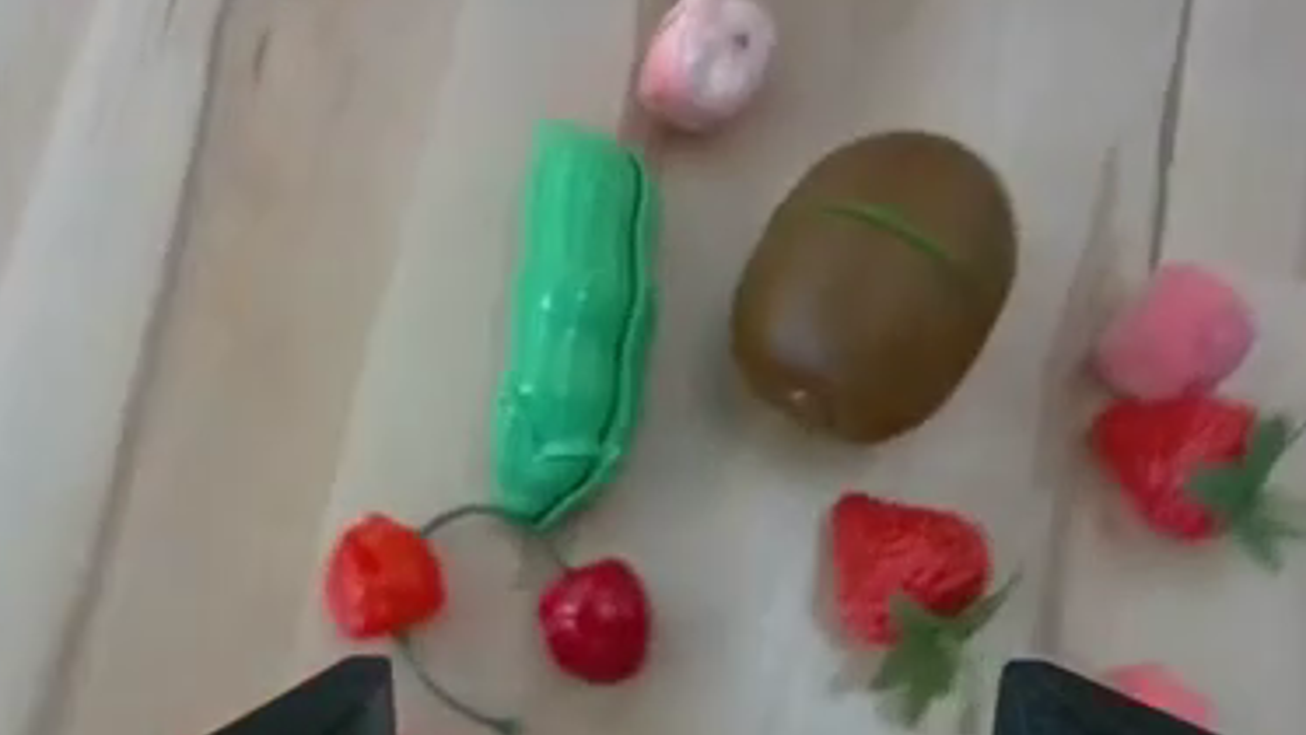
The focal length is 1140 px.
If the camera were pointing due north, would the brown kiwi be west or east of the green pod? east
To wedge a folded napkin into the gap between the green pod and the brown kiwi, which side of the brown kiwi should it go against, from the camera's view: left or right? left
